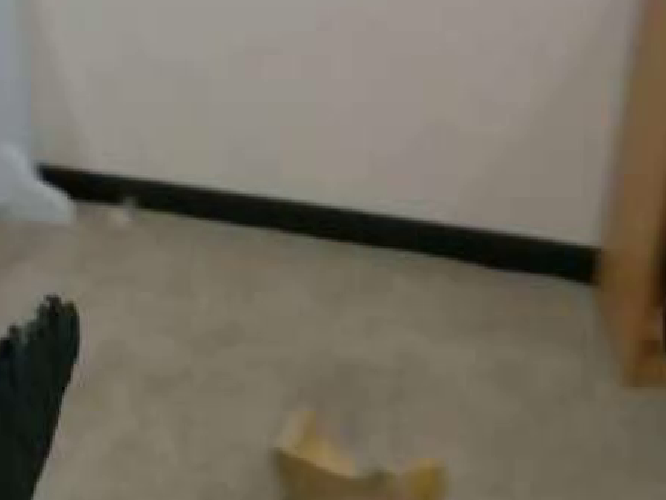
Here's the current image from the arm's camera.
### Would the spot at (147, 267) be more than 1.6m from the camera in this shot? (Y/N)
N

### Give me the direct distance from the spot at (438, 209) to the spot at (20, 52).
about 0.86m

### For the spot at (171, 377) and the spot at (438, 209), whose distance to the camera is larger?
the spot at (438, 209)

### Distance from the spot at (101, 192) to the spot at (171, 377)?
about 0.62m

### Which of these is closer to the viewer: the spot at (101, 192) or the spot at (537, 57)?
the spot at (537, 57)

